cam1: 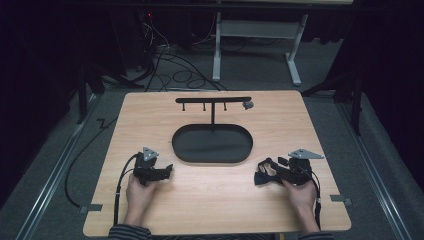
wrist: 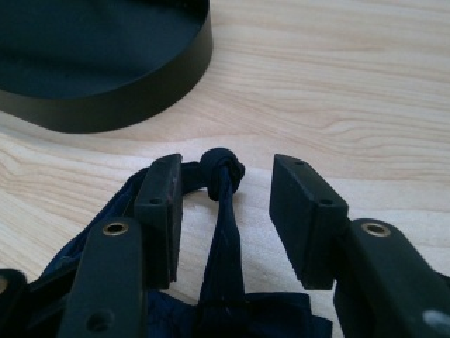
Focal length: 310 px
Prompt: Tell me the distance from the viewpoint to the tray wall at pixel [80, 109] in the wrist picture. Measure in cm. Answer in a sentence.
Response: The distance between the lens and the tray wall at pixel [80, 109] in the wrist picture is 16 cm.

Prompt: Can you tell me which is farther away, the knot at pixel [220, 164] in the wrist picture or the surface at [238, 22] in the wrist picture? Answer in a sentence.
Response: When the knot at pixel [220, 164] in the wrist picture and the surface at [238, 22] in the wrist picture are compared by camera distance, the farther is the surface at [238, 22] in the wrist picture.

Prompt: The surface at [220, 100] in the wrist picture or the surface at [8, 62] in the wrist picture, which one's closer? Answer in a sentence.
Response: Of the surface at [8, 62] in the wrist picture and the surface at [220, 100] in the wrist picture, the camera is closer to the surface at [220, 100] in the wrist picture.

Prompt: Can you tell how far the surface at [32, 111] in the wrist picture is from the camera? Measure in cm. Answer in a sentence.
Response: The surface at [32, 111] in the wrist picture lies at roughly 17 cm from the camera.

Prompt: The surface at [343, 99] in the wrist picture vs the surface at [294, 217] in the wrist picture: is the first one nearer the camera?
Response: No

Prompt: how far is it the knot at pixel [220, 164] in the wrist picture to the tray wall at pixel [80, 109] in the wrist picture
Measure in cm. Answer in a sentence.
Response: As the crow flies, the knot at pixel [220, 164] in the wrist picture to the tray wall at pixel [80, 109] in the wrist picture is 9 cm.

